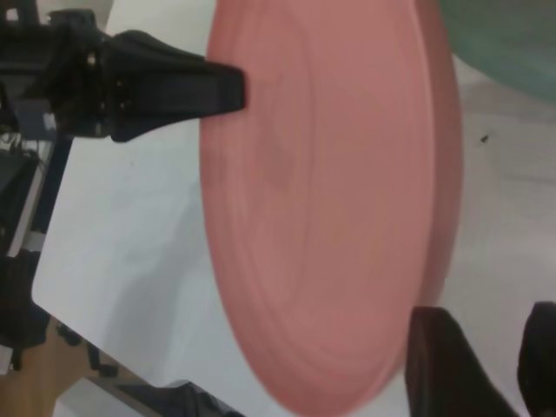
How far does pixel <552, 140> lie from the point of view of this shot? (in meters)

0.309

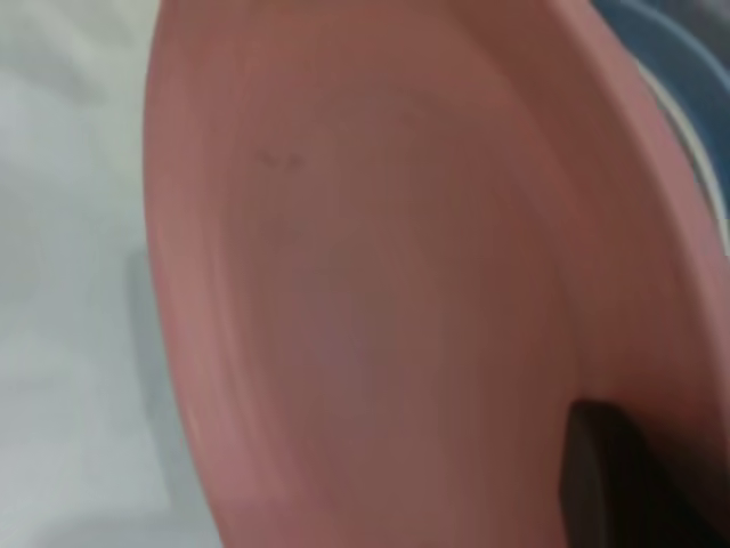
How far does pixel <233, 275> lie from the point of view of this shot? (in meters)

0.244

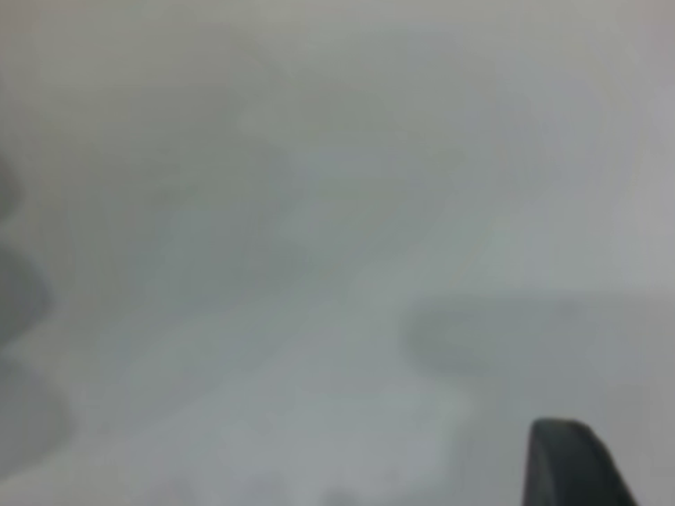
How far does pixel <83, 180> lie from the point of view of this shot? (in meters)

0.288

